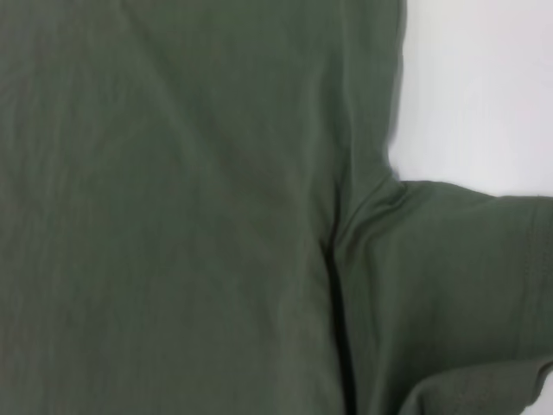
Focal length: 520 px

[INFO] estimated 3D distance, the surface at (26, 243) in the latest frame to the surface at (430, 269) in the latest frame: 10 inches
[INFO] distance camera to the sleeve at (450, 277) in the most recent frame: 9 inches
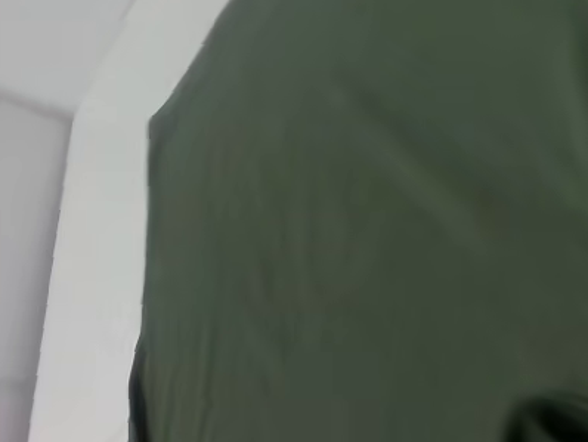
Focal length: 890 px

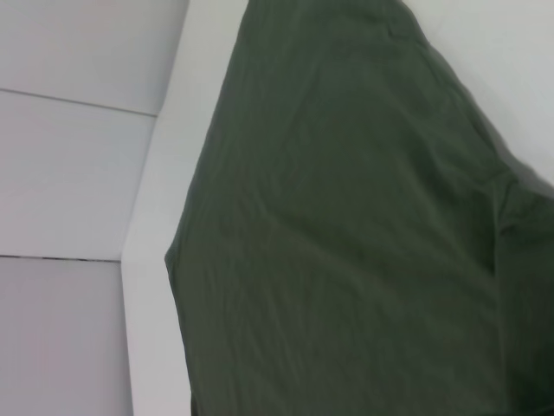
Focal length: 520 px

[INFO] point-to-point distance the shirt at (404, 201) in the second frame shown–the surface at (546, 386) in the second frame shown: 5 inches
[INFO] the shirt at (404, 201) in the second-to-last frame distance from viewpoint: 17 inches
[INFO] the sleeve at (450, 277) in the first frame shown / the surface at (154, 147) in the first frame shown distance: 8 inches
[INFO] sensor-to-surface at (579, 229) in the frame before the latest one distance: 12 inches
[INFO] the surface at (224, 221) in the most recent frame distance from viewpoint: 24 inches
